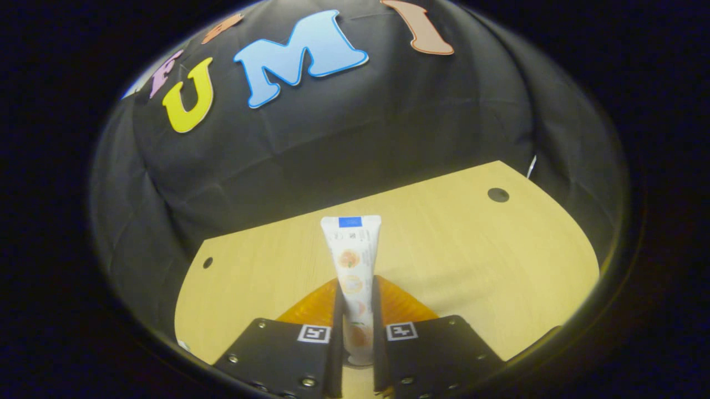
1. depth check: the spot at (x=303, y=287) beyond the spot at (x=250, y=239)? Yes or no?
No
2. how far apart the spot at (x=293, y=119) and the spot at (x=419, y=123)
Approx. 34.3 cm
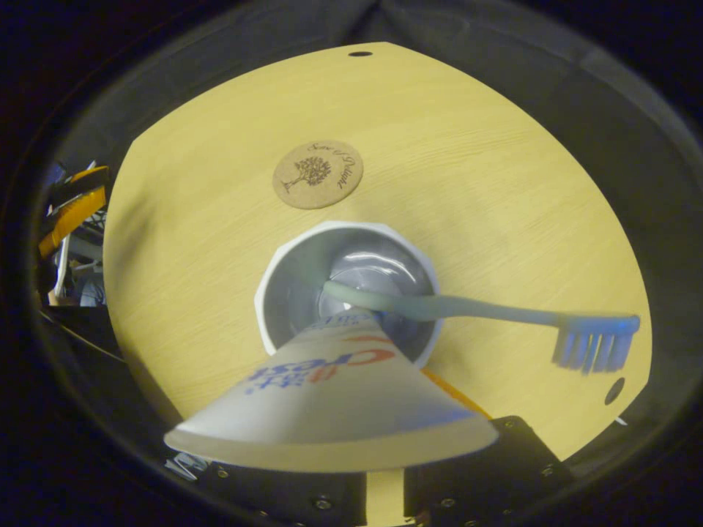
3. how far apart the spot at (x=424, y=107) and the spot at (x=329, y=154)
Approx. 16.1 cm
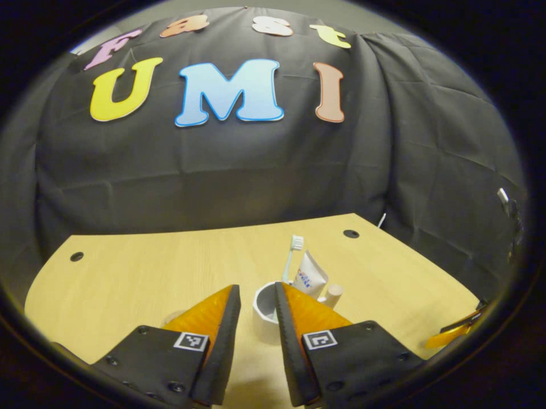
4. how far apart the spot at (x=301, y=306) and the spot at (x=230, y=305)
Approx. 4.5 cm
